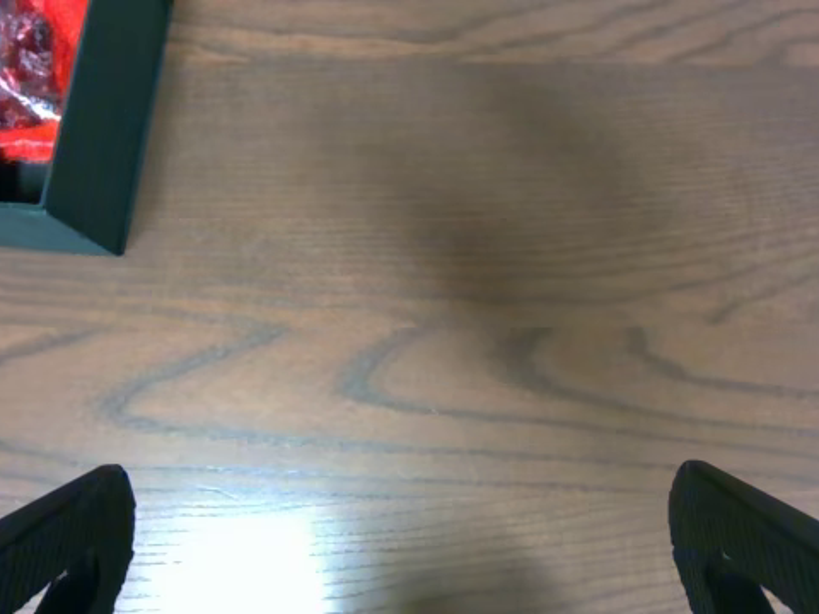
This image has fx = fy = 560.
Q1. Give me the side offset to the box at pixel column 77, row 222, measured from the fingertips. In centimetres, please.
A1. 16.3 centimetres to the left.

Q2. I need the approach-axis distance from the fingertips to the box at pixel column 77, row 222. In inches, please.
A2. 8.0 inches.

